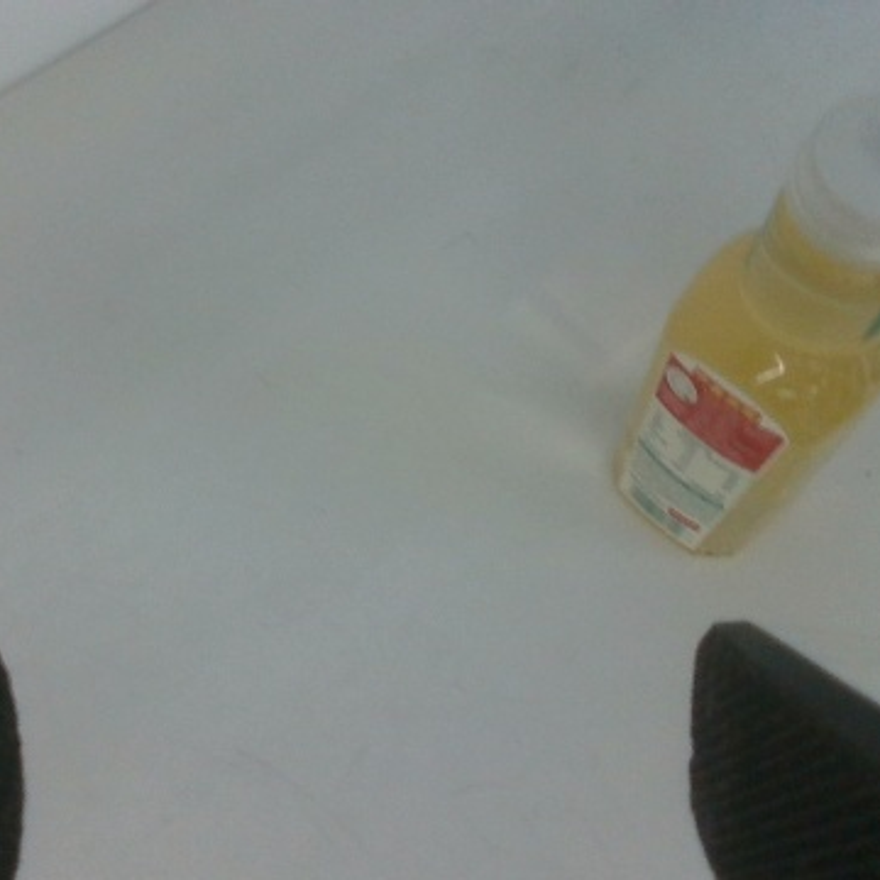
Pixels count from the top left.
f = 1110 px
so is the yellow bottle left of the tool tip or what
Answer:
No.
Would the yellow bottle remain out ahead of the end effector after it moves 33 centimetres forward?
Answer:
No.
